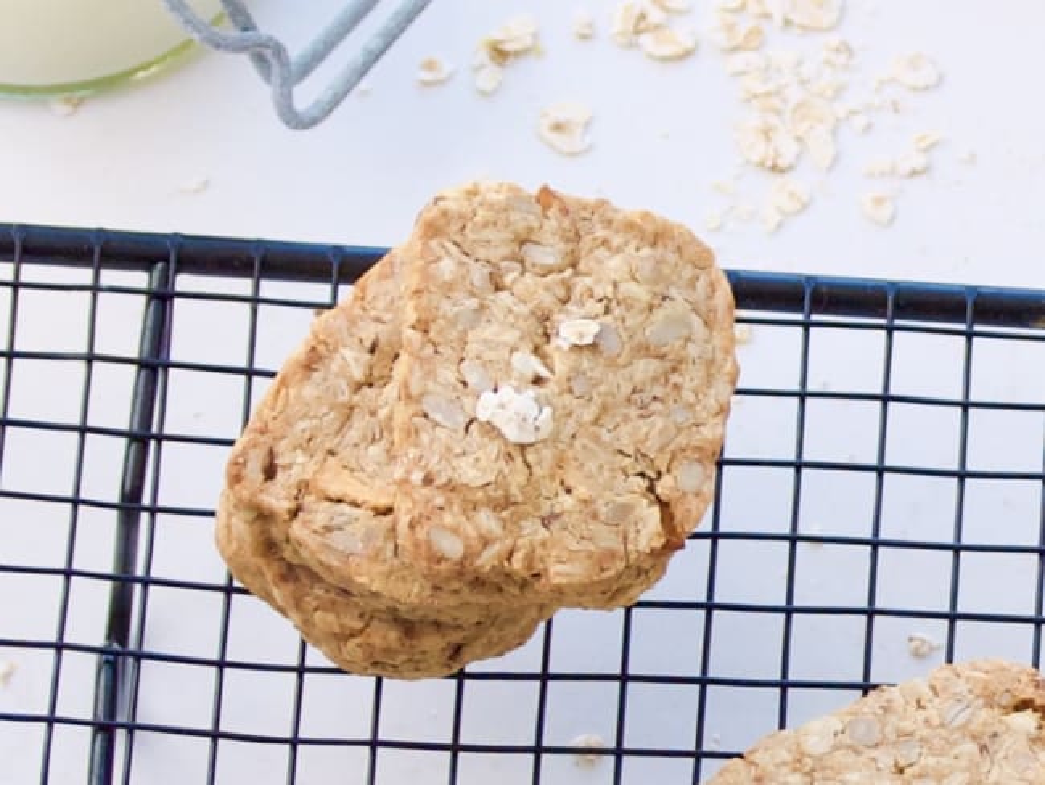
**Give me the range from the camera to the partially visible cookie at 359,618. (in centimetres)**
About 42 centimetres.

